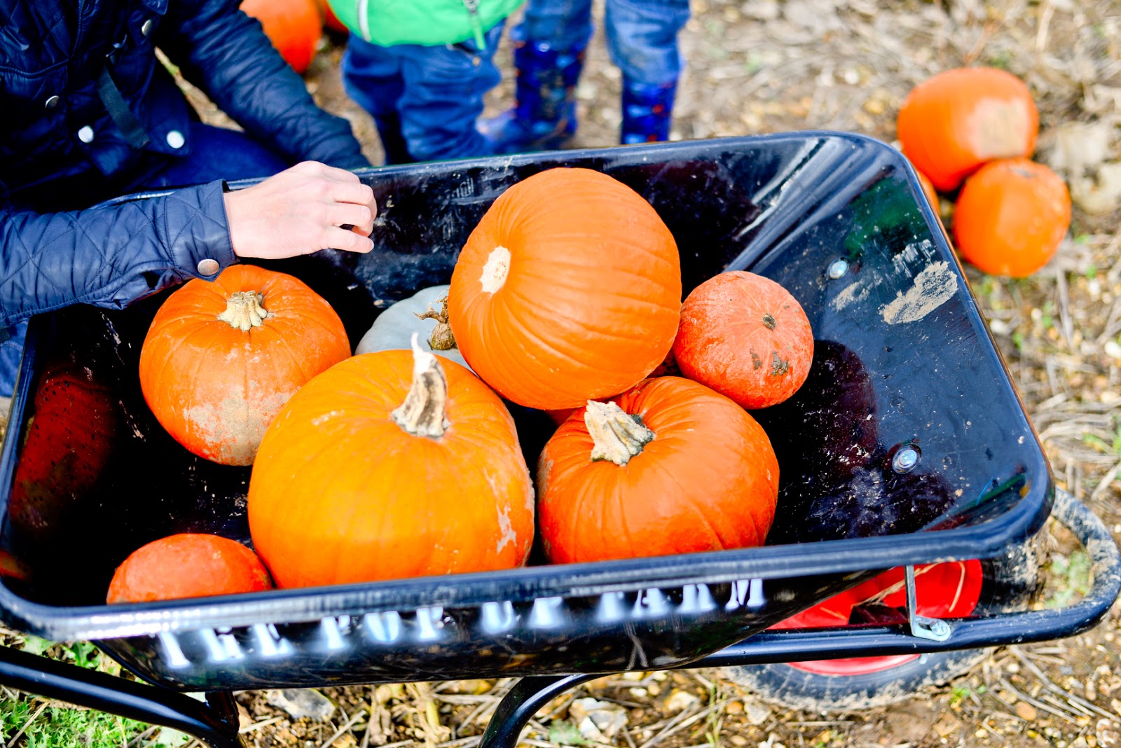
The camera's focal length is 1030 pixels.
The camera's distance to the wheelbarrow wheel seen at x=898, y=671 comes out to 1002 millimetres.
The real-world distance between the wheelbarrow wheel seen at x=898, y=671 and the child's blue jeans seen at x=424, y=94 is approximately 862 millimetres.
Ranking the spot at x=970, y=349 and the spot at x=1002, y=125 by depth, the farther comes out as the spot at x=1002, y=125.
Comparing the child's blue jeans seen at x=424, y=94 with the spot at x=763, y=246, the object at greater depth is the child's blue jeans seen at x=424, y=94.
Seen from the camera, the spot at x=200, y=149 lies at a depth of 1142 millimetres.
